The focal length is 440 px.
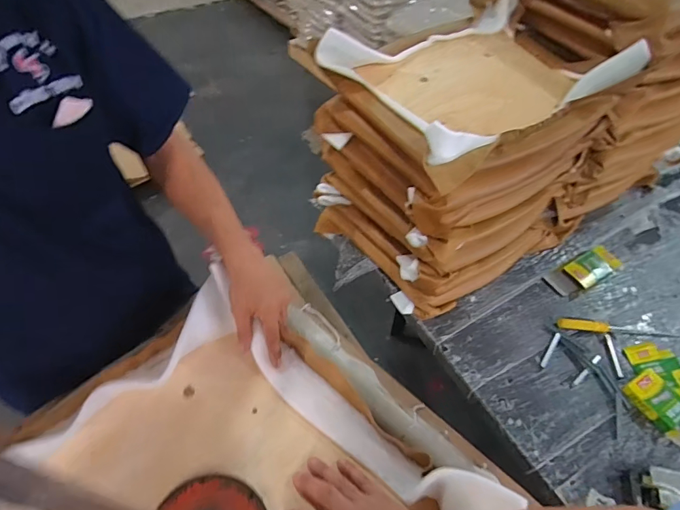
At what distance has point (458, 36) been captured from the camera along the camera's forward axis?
979 millimetres

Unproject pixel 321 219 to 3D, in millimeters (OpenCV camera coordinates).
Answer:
(-55, -104, 1280)

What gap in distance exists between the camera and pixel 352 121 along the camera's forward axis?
0.960m

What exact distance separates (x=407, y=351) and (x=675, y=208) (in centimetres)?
102.4

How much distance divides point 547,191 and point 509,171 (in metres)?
0.260

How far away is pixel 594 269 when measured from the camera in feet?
3.695

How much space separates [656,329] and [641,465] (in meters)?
0.333

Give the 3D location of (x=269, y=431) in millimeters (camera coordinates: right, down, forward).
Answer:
(-95, 238, 595)

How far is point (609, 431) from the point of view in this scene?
926 millimetres

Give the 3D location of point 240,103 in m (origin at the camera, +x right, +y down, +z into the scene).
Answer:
(-0.575, -0.878, 2.550)

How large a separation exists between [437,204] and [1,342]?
701mm

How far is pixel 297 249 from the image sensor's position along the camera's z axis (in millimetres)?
2149

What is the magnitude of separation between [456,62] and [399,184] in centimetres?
28.9

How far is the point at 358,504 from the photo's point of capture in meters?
0.517

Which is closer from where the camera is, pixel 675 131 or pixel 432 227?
pixel 432 227

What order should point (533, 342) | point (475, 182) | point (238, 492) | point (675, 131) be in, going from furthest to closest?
point (675, 131), point (533, 342), point (475, 182), point (238, 492)

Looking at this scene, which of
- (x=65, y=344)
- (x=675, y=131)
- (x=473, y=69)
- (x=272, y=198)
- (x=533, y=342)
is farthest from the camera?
(x=272, y=198)

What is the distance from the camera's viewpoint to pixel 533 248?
1.177 meters

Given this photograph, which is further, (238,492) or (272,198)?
(272,198)

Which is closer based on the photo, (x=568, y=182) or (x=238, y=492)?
(x=238, y=492)

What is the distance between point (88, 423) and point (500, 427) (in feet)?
2.579

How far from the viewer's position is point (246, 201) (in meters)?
2.167

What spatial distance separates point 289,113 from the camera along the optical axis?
8.207 feet
